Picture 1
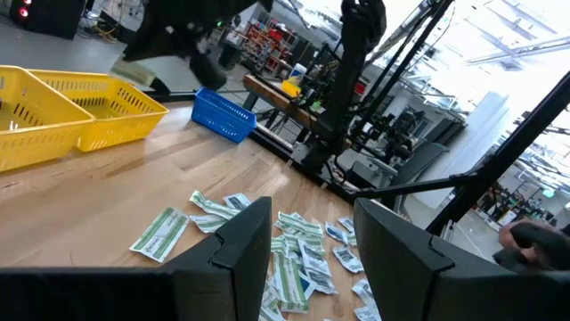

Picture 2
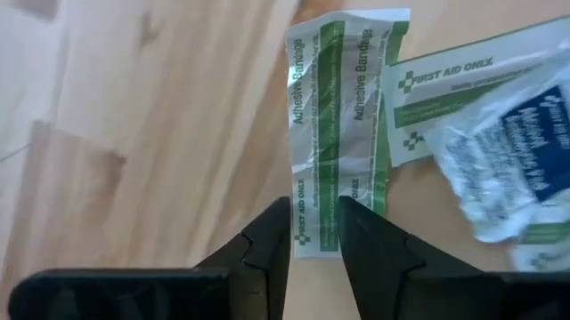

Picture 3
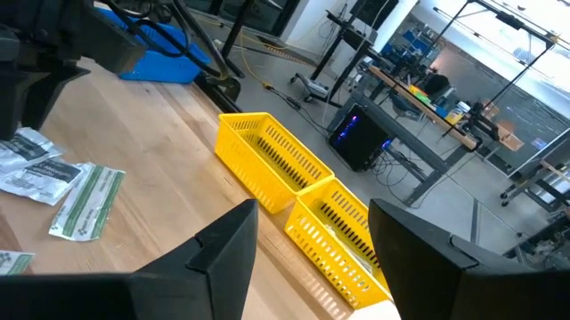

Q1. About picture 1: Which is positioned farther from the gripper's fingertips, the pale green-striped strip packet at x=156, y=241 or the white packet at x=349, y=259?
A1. the white packet

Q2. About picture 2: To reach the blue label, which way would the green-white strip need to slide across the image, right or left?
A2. right

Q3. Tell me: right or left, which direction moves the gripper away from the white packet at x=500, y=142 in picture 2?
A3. left

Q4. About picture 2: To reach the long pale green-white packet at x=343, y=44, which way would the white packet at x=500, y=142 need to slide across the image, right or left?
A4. left

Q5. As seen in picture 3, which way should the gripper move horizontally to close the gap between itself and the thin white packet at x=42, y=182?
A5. left

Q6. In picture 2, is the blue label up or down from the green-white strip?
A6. down

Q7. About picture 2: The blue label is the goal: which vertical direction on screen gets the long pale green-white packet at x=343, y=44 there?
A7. down

